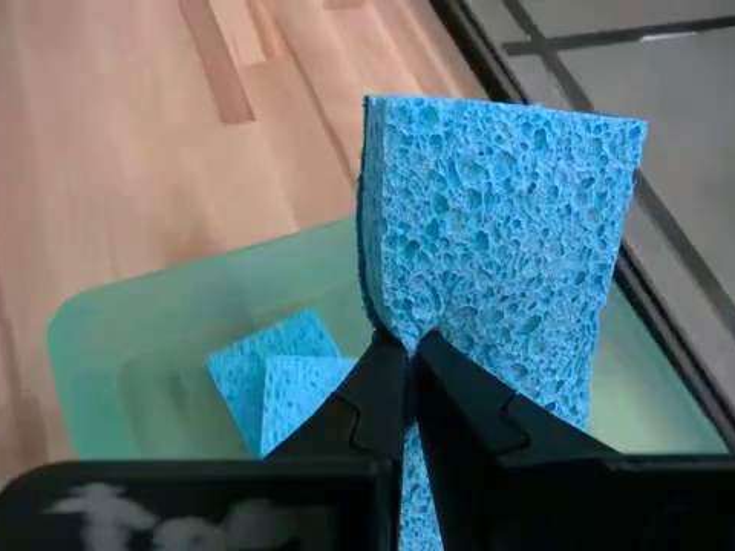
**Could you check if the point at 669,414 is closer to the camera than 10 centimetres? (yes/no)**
No.

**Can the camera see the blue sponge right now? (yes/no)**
Yes.

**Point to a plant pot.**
Plant pot not found.

